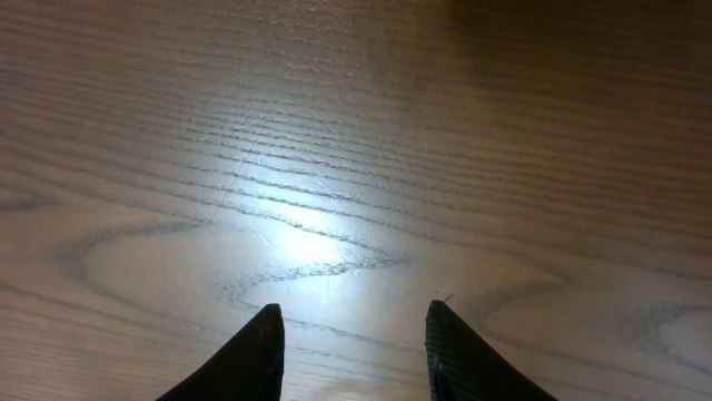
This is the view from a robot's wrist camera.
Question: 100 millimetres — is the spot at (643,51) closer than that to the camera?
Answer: No

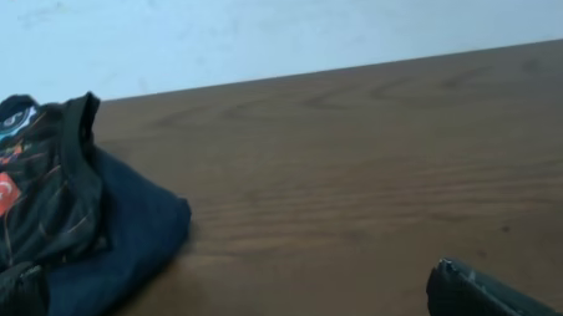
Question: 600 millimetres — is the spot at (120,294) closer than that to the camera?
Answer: Yes

